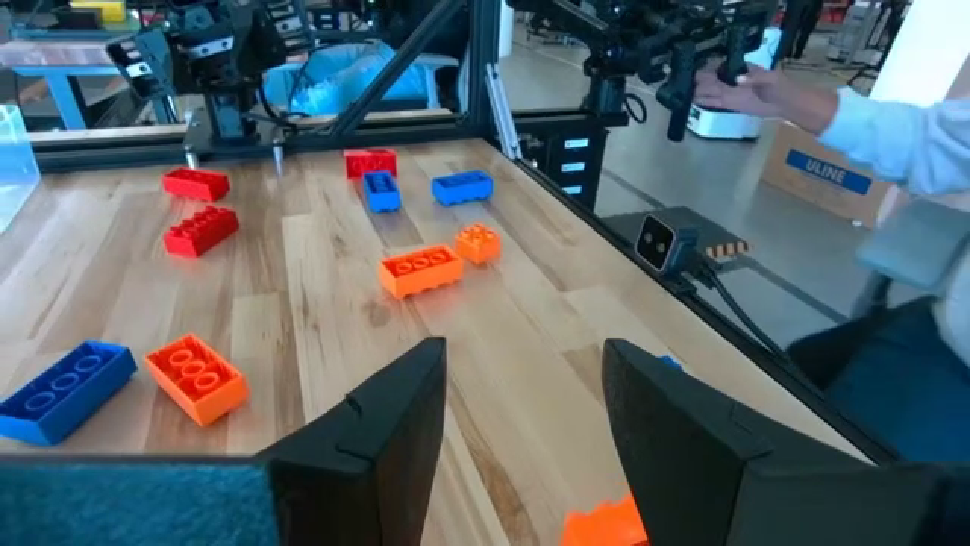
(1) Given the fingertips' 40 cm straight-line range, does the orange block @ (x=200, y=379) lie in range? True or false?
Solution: true
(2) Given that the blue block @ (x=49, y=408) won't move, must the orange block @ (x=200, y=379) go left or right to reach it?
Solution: left
